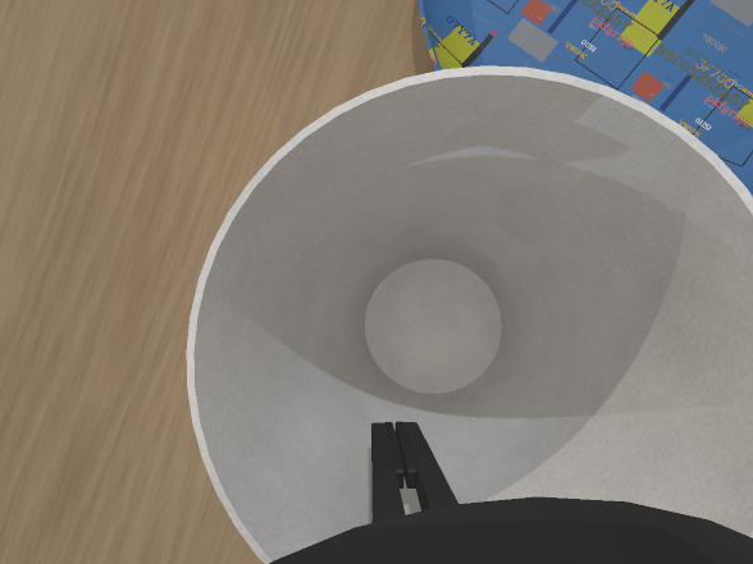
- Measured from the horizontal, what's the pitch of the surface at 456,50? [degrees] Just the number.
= 29
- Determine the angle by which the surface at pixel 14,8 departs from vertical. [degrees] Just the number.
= 90
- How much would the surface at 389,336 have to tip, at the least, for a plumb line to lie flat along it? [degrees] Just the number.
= 90
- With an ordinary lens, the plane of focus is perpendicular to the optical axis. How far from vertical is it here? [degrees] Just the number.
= 85
